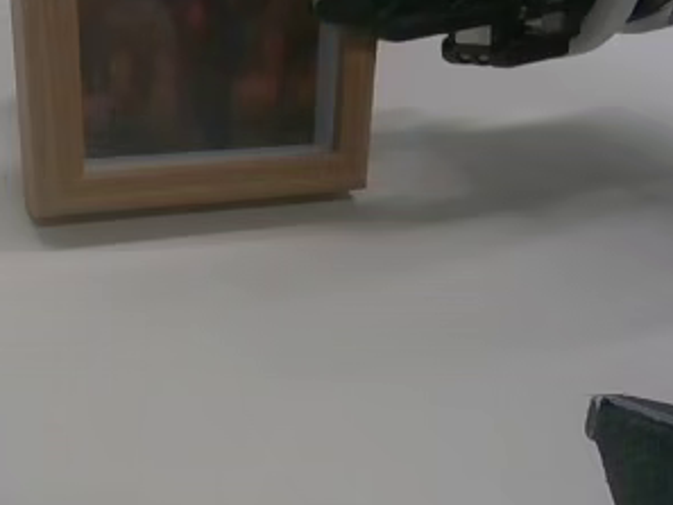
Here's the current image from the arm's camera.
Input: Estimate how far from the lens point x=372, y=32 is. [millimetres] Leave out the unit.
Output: 305
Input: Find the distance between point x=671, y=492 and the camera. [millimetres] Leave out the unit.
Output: 90
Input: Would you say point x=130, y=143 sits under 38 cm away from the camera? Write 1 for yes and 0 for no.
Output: 1
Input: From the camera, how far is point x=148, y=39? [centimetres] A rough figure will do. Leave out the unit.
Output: 29
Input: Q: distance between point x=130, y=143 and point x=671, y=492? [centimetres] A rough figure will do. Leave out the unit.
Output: 24
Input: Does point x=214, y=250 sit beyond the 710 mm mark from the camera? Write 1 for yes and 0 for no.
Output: 0
